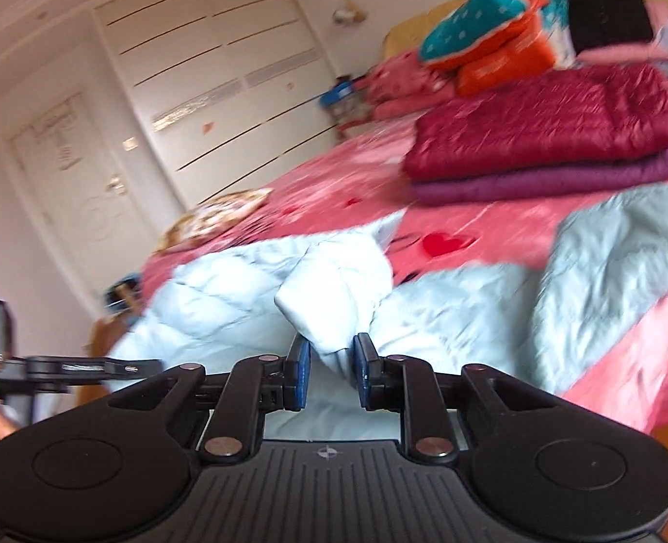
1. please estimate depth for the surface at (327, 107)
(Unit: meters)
2.74 m
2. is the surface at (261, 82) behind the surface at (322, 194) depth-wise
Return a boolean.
True
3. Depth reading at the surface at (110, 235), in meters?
2.63 m
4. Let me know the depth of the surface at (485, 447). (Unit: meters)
0.06 m
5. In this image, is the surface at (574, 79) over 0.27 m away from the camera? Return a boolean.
True
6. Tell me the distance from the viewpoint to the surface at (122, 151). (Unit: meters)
2.51 m
